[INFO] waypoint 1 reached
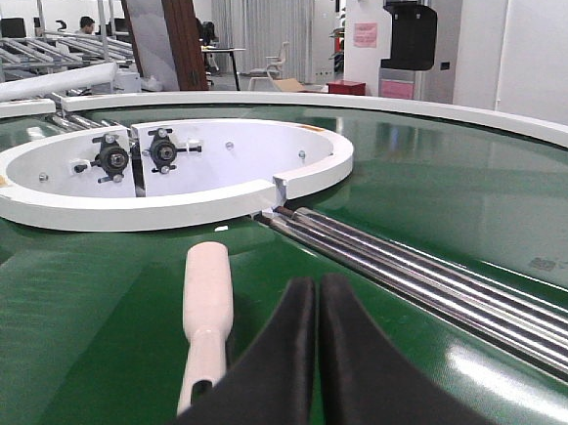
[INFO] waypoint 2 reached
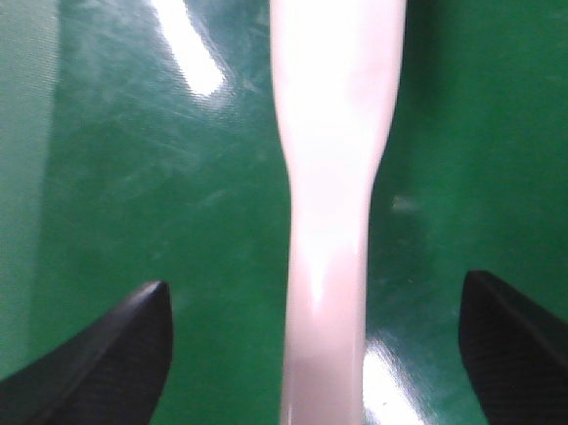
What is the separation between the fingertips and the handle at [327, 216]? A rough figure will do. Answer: About 30 mm straight-line.
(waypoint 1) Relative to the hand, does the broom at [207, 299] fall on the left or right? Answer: left
